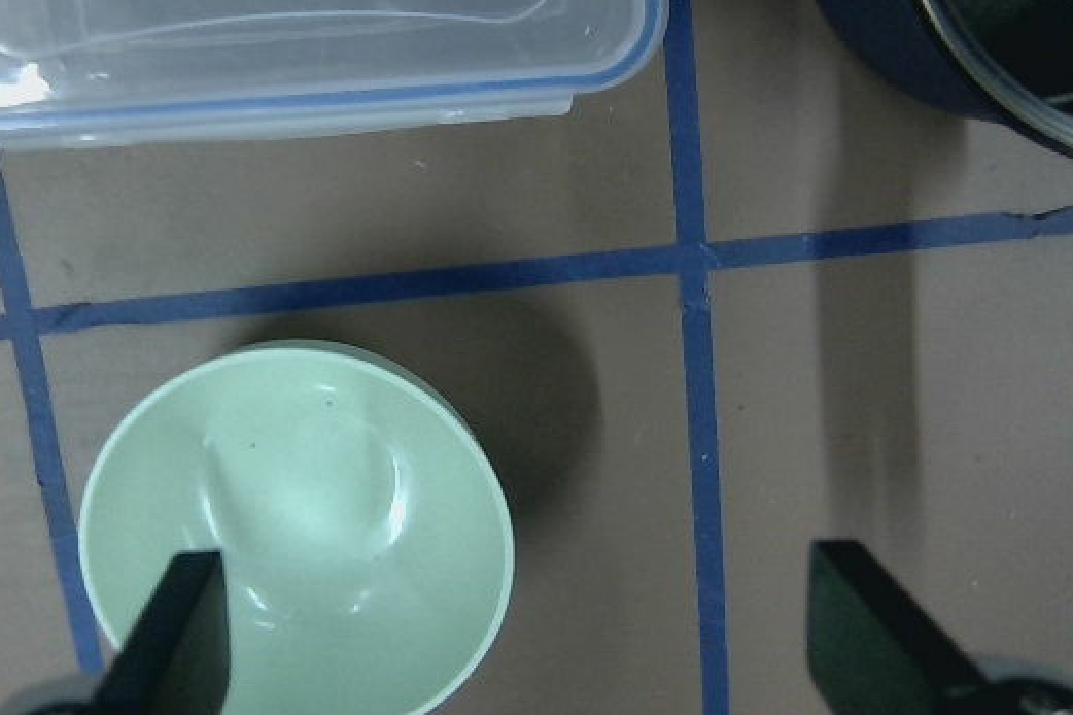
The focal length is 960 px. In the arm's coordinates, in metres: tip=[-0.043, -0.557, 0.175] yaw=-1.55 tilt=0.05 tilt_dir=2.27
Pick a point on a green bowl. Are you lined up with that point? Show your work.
Green bowl: pixel (347, 499)
Spot straight below the gripper: (497, 315)
Gap right in the picture: about -0.054 m
Gap up in the picture: about -0.068 m
Picture right, in the arm's axes = (cos(yaw), sin(yaw)) = (cos(-1.55), sin(-1.55)) = (0.021, -1.000)
Picture up, in the arm's axes = (-sin(yaw), cos(yaw)) = (1.000, 0.021)
Move = gap right * picture right + gap up * picture up = -0.054 * (0.021, -1.000) + (-0.068) * (1.000, 0.021) = (-0.069, 0.053) m
Target = tip + move = (-0.043, -0.557) + (-0.069, 0.053) = (-0.112, -0.504) m
Distance to move = sqrt((-0.069)^2 + 0.053^2) = 0.087 m
Lined up (within 0.02 m)? 0.087 >= 0.02, so no
